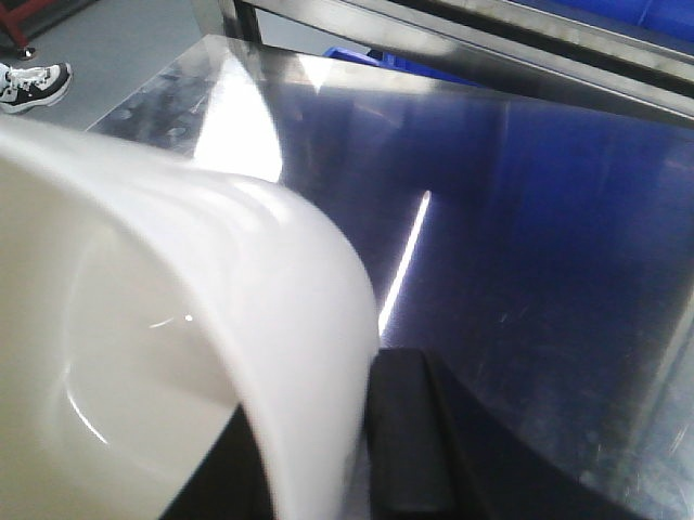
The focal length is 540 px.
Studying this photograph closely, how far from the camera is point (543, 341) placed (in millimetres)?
320

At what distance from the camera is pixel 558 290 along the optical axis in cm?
34.2

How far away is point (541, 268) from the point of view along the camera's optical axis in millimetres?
355

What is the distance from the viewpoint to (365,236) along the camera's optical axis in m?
0.387

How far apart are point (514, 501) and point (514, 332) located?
275 mm

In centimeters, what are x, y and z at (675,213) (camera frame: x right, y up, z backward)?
(22.6, 1.9, -37.3)

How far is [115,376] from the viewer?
171mm

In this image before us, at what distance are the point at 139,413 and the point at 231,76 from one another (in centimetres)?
43.9

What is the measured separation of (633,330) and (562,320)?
0.130 ft

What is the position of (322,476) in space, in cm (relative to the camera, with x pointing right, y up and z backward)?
(-0.4, -3.6, -8.2)

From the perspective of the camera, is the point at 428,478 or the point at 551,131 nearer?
the point at 428,478

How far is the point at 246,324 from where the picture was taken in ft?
0.265

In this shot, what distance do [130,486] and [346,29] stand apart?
0.497 m

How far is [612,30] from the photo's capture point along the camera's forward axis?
0.451 m

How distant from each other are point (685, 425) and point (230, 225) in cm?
28.8

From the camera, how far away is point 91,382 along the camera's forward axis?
0.172m

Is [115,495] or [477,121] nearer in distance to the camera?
[115,495]

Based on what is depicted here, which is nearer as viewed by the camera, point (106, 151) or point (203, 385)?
point (106, 151)

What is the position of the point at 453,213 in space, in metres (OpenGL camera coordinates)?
(0.079, 0.020, -0.395)

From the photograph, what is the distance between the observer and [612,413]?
290 mm

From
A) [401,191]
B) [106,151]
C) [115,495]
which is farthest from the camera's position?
[401,191]

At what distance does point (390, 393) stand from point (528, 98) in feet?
1.416

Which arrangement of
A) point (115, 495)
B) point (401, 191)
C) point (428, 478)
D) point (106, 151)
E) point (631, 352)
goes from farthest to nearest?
point (401, 191) → point (631, 352) → point (115, 495) → point (106, 151) → point (428, 478)
